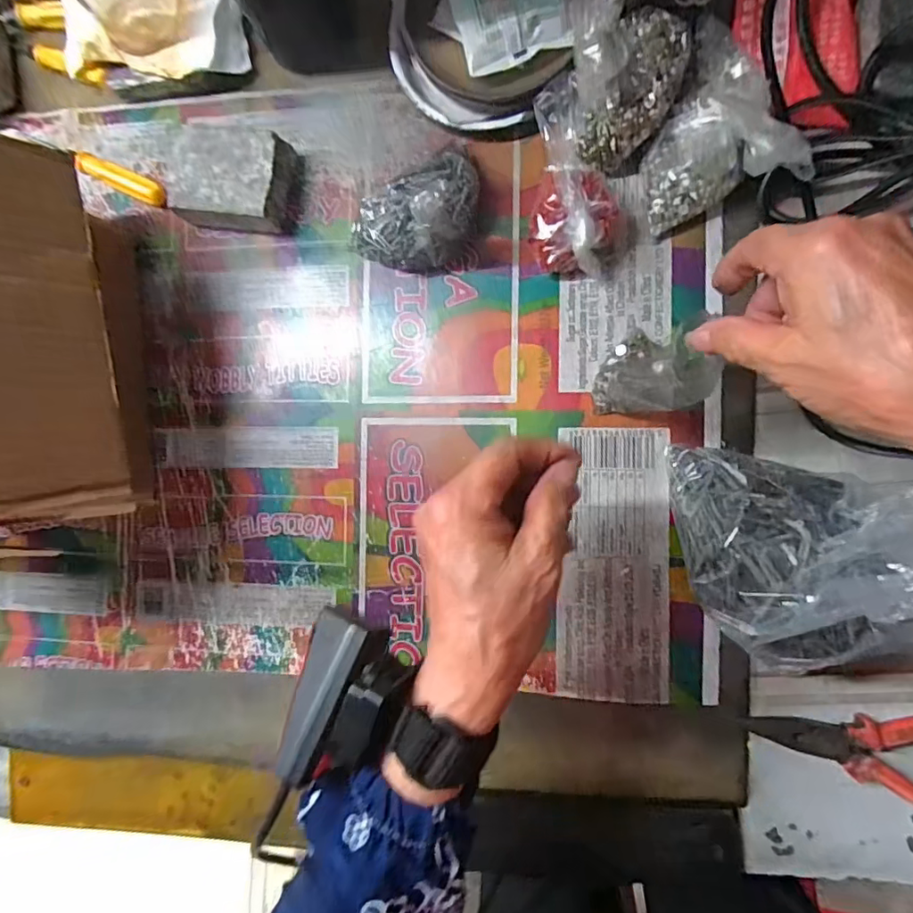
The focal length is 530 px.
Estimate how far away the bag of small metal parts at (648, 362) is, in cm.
33.7
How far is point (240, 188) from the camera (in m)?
0.357
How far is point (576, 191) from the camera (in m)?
0.290
